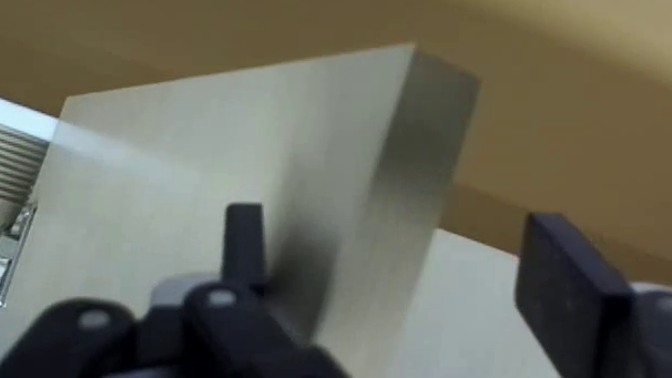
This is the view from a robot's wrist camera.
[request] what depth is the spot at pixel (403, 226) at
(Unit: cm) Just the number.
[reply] 16.3
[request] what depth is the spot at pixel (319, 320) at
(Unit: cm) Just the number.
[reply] 15.8
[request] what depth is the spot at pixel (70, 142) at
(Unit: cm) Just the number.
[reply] 43.8
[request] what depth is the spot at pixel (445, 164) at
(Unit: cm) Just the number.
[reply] 16.6
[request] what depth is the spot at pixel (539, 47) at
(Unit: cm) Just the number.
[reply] 93.6
